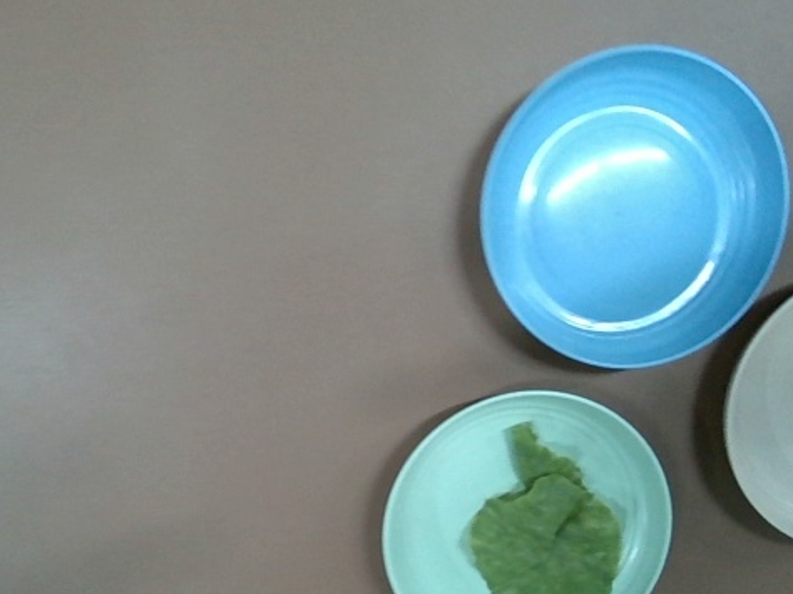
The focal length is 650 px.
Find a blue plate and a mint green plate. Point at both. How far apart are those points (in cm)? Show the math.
Blue plate: pixel (634, 196), depth ≈ 42.6 cm
Mint green plate: pixel (460, 467), depth ≈ 45.3 cm
Offset across the image ≈ 21.3 cm
Depth offset = 45.3 - 42.6 = 2.7 cm
Distance = √(offset across the image² + depth offset²) = √(21.3² + 2.7²) = 21.5 cm
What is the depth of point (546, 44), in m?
0.413
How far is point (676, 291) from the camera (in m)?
0.434
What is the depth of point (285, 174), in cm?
42.2
